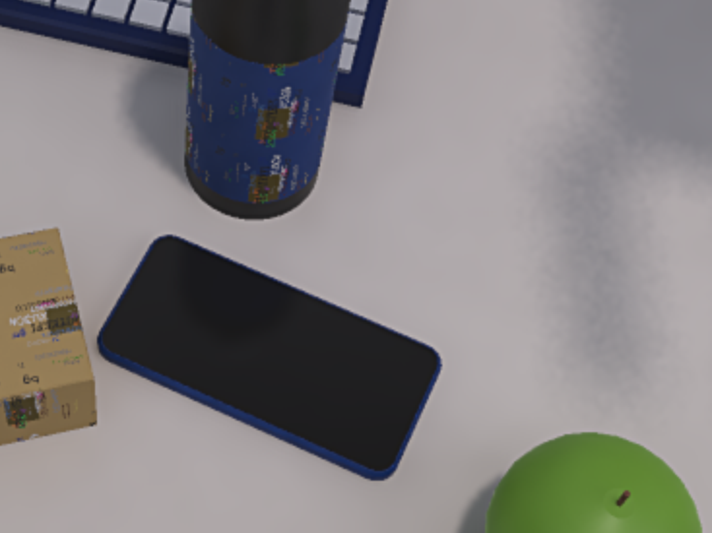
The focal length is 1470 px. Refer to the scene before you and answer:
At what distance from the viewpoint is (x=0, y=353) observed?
0.587 m

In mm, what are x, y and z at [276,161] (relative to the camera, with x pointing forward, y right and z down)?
(649, -35, -46)

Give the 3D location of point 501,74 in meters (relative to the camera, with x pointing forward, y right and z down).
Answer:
(0.750, 0.073, -0.096)

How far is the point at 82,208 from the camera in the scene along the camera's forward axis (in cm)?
68.1

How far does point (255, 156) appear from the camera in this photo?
64.3cm

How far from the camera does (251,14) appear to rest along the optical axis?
0.567 meters

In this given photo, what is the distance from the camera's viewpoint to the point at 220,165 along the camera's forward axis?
65.7 cm

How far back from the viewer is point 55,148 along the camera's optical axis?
696 mm

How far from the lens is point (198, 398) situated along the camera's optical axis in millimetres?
633

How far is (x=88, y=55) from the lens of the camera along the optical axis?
725mm

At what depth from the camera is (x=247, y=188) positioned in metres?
0.666
